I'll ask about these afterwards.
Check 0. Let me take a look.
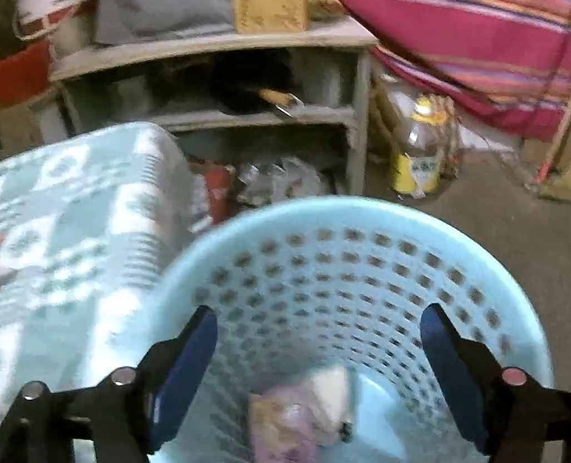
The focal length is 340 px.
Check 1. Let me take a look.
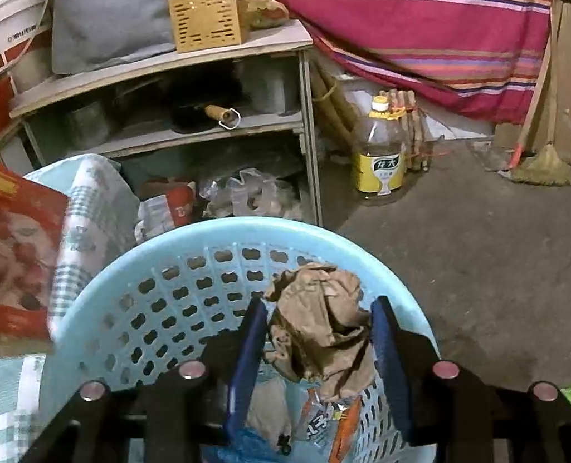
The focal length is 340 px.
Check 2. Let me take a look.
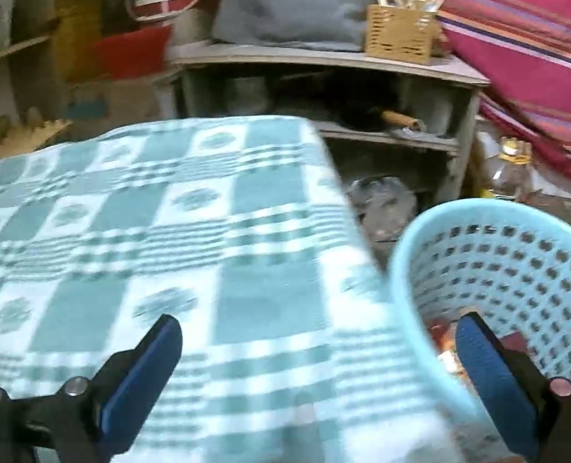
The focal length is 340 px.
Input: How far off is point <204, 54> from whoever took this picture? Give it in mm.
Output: Around 805 millimeters
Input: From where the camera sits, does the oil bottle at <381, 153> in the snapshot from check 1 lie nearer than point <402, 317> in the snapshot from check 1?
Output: No
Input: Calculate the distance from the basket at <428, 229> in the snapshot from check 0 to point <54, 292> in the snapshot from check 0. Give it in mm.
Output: Around 305 millimeters
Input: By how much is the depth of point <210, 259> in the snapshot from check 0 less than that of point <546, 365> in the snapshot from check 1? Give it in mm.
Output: 328 millimeters
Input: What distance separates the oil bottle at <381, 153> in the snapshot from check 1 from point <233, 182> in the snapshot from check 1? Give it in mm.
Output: Around 425 millimeters
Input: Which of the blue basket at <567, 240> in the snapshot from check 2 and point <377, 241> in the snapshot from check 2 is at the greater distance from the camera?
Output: Point <377, 241> in the snapshot from check 2
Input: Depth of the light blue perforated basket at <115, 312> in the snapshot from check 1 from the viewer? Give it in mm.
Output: Around 237 millimeters
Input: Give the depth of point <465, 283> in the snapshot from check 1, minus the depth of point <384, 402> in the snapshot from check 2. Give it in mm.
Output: 606 millimeters
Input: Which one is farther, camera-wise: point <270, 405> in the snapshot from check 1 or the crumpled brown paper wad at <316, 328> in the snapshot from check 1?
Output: Point <270, 405> in the snapshot from check 1
